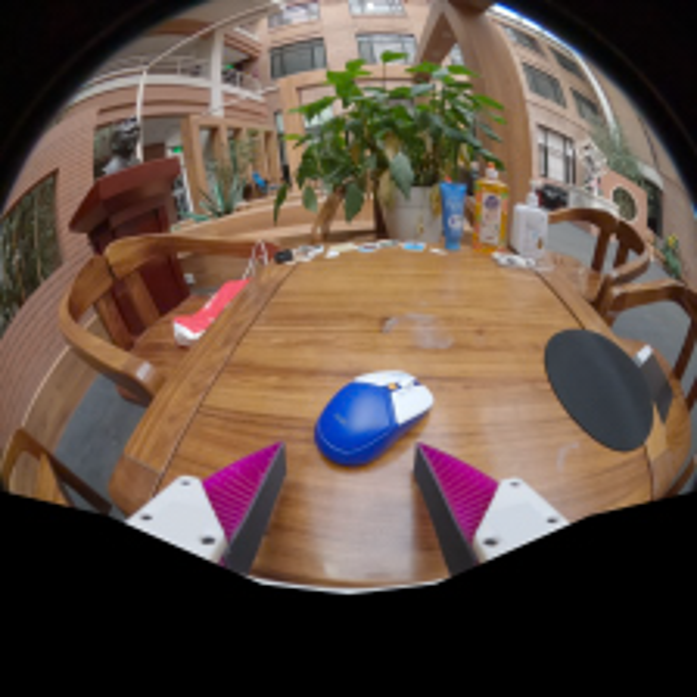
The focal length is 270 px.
1. Would the leafy plant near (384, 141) need a longer hook than the mouse to pull it in to the camera?
yes
2. If the only one of the leafy plant and the mouse left unmoved is the one nearest the lens, is the mouse left unmoved?
yes
3. Reading the image from its top edge downward, does the mouse come after the leafy plant?
yes
